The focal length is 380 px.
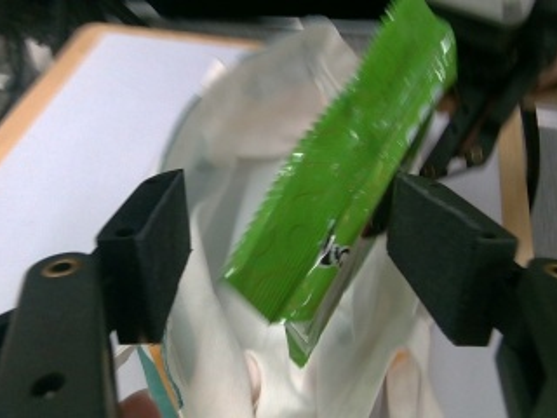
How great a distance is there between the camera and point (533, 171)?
385 mm

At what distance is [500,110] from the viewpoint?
182 mm

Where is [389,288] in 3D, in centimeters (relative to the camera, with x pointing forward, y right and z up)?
(26.9, 7.8, -5.6)

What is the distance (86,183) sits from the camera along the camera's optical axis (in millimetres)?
376

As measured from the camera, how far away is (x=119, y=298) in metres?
0.078

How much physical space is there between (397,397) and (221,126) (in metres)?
0.247

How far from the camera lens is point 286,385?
0.780 ft

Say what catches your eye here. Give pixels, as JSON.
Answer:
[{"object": "packet", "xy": [348, 164]}]

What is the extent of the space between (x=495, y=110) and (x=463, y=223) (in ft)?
0.439

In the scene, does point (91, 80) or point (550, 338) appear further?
point (91, 80)

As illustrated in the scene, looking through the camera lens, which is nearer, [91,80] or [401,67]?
[401,67]

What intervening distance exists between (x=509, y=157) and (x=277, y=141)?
23.1 cm

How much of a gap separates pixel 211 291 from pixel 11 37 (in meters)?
1.727

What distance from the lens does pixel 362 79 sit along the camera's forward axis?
14.8 cm

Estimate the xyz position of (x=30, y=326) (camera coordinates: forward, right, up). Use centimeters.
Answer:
(5.7, -3.9, -1.8)

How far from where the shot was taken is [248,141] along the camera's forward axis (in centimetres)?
35.1

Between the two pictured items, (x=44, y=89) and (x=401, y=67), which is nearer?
(x=401, y=67)

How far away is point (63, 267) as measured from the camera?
0.238 ft
